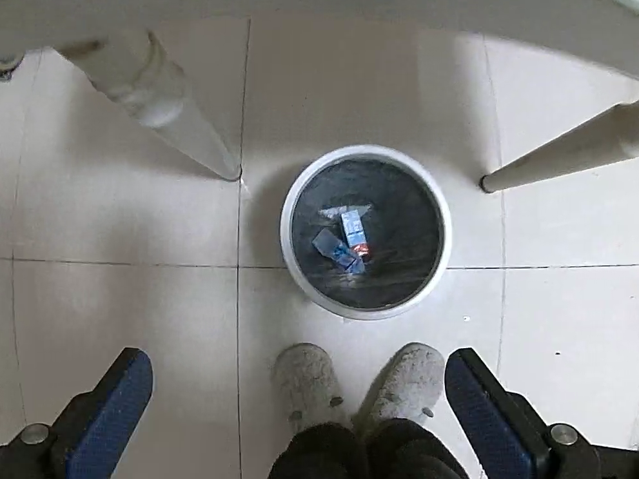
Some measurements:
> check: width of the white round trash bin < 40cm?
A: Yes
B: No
A
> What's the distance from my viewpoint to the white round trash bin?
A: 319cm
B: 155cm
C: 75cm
C
